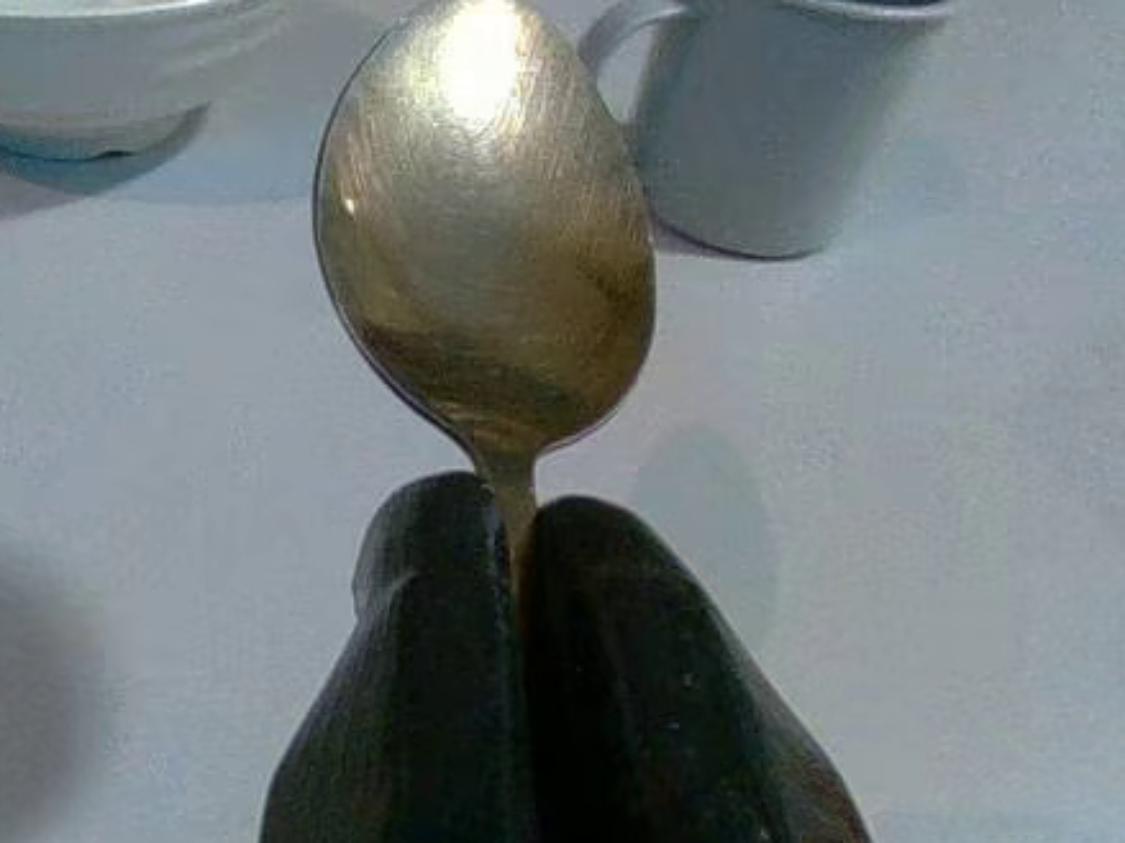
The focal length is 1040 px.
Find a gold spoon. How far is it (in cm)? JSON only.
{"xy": [488, 224], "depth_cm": 11.6}
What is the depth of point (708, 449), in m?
0.252
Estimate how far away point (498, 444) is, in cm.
11.0
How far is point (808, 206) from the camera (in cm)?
29.9
